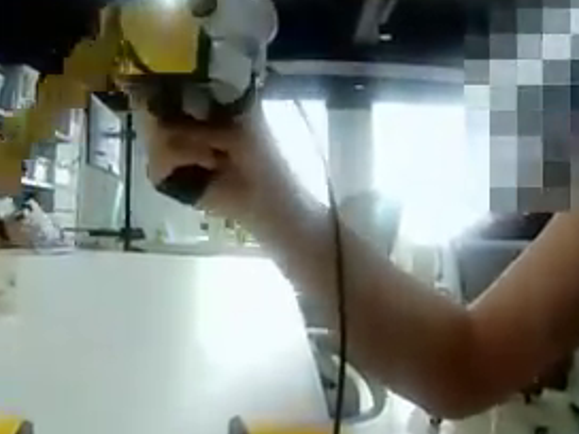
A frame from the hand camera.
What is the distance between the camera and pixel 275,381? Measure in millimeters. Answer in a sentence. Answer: In this image, the depth of pixel 275,381 is roughly 416 mm.
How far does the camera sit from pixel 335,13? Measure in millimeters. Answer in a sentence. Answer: Measured from the camera, pixel 335,13 is 3652 mm away.
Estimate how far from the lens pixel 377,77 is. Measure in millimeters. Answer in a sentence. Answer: The z-distance from the camera to pixel 377,77 is 4647 mm.
